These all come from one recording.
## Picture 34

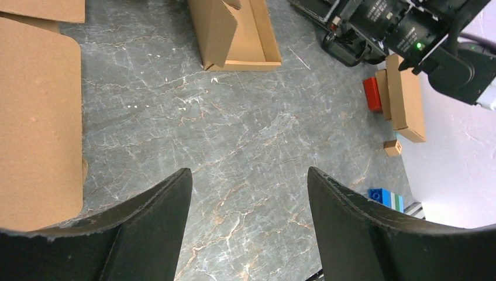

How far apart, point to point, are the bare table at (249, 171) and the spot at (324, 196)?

approx. 26.5 centimeters

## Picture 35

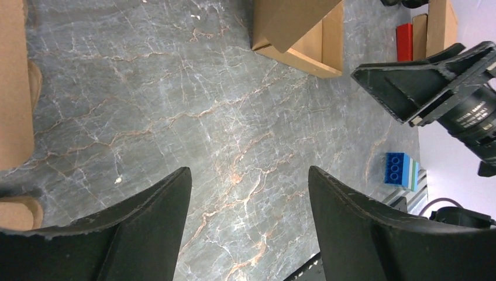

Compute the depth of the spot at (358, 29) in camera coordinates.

approx. 43.3 centimeters

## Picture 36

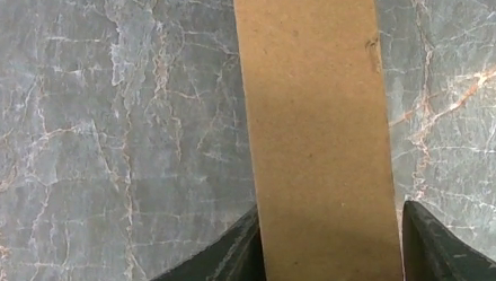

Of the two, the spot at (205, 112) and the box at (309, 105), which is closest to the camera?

the box at (309, 105)

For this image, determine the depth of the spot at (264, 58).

approx. 10.6 centimeters

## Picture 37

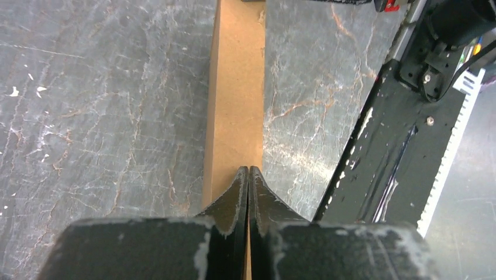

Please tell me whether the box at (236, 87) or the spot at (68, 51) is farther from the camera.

the spot at (68, 51)

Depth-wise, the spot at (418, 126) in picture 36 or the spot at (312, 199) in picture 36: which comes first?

the spot at (312, 199) in picture 36

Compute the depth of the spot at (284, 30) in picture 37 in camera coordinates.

approx. 31.5 centimeters

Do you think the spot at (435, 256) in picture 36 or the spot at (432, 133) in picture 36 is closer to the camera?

the spot at (435, 256) in picture 36

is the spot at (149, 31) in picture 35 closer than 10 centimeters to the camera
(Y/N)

N

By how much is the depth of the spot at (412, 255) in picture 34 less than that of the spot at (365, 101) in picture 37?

26.5 centimeters

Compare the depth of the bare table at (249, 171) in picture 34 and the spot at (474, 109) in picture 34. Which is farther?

the spot at (474, 109) in picture 34

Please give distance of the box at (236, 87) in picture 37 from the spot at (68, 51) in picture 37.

approx. 23.5 centimeters

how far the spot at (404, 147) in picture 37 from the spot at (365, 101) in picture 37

approx. 7.6 centimeters

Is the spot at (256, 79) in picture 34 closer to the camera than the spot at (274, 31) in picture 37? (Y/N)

N

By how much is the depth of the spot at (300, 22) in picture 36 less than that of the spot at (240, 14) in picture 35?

15.2 centimeters

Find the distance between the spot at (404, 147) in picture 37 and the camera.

approx. 31.5 centimeters

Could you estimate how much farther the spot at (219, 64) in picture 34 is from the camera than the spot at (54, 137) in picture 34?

approx. 12.9 centimeters

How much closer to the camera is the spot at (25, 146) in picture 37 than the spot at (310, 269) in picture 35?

6.9 centimeters

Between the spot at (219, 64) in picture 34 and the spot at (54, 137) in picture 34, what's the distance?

approx. 20.4 centimeters

